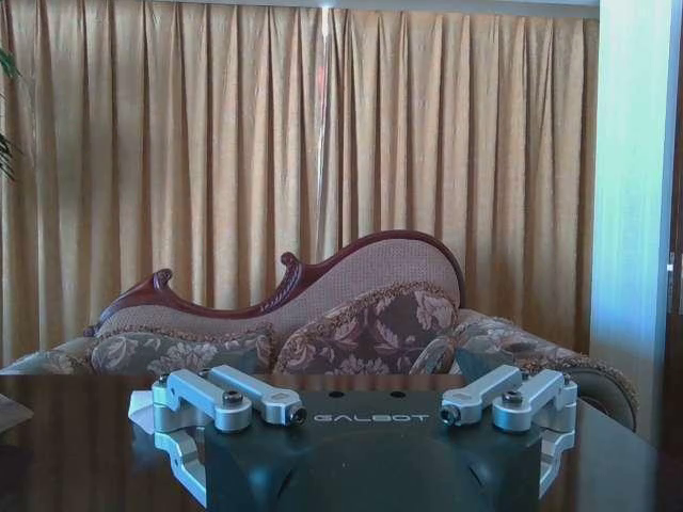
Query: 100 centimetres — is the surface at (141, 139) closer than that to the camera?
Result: No
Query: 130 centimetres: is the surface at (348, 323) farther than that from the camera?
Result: Yes
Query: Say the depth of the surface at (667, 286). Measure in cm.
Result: 164.0
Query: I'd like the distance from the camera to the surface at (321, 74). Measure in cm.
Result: 238.7
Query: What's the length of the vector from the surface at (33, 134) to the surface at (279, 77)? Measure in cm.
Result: 140.1
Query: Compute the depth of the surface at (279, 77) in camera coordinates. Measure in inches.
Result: 93.4
